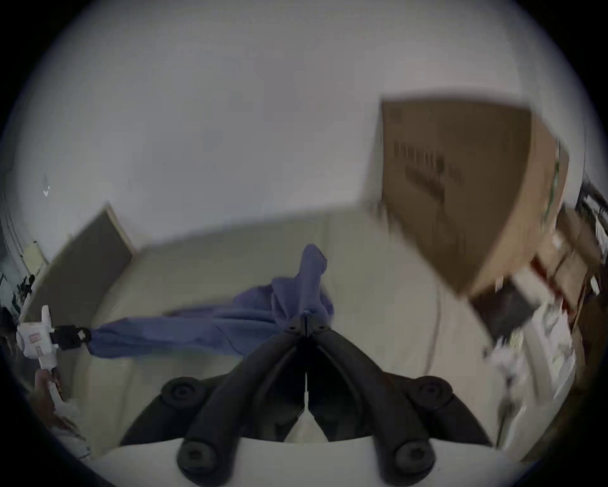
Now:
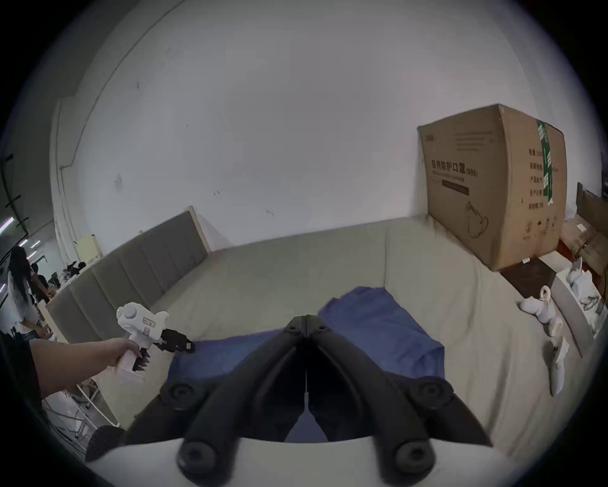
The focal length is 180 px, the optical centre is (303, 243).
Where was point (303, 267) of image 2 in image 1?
[220, 288]
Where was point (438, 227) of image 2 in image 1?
[393, 223]
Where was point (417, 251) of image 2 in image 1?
[364, 267]
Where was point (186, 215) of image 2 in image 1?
[103, 215]
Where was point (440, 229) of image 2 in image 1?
[396, 228]
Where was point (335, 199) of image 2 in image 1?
[263, 185]
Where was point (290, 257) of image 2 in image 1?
[208, 268]
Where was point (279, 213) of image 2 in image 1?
[198, 204]
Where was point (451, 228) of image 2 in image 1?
[411, 229]
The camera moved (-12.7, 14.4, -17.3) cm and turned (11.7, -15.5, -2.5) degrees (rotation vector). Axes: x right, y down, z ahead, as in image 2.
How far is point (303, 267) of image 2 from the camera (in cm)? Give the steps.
In image 1: (220, 288)
Lens distortion: too large to triangulate
Depth by eye ≈ 69.7 cm
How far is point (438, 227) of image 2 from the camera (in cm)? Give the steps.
In image 1: (393, 223)
Lens distortion: too large to triangulate
Depth by eye ≈ 69.4 cm
